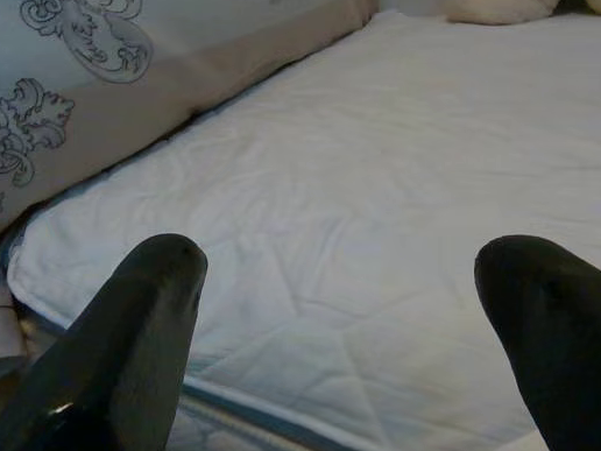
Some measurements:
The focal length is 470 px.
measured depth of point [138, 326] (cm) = 6.8
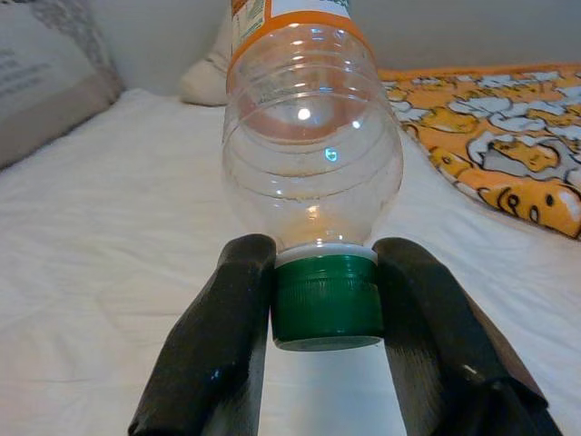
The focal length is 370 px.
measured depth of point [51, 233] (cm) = 49.3
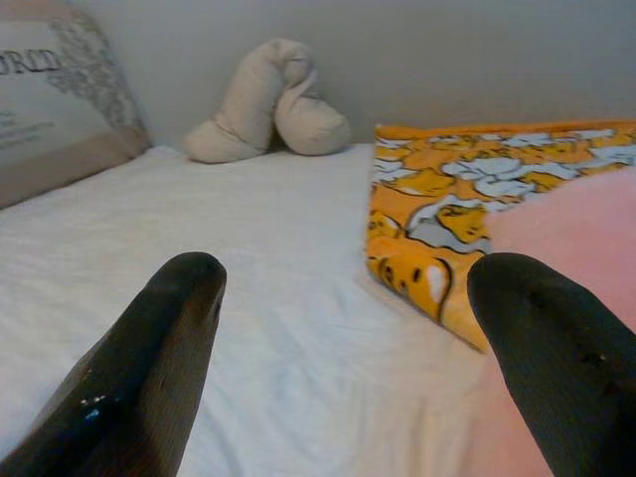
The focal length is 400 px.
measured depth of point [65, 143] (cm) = 100.8
